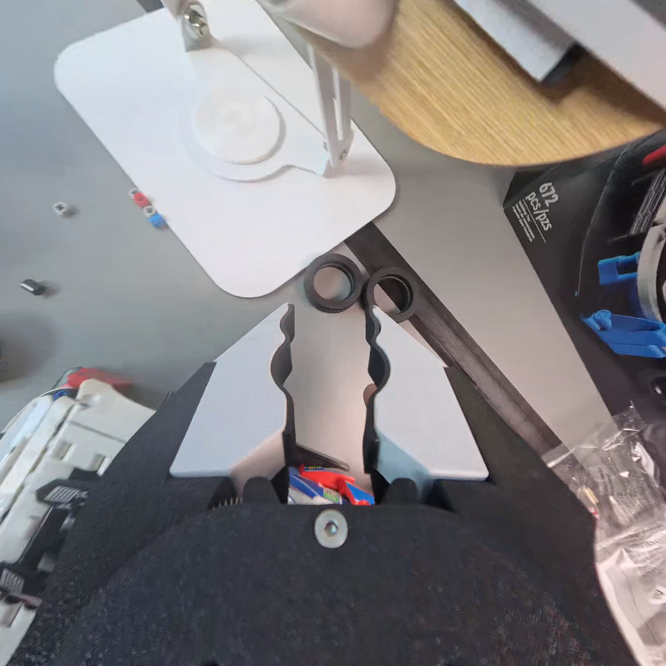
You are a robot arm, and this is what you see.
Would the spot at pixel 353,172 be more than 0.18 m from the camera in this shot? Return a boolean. true
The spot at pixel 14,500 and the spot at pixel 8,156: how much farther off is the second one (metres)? about 0.061 m
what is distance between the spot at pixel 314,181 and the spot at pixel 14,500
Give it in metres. about 0.249 m
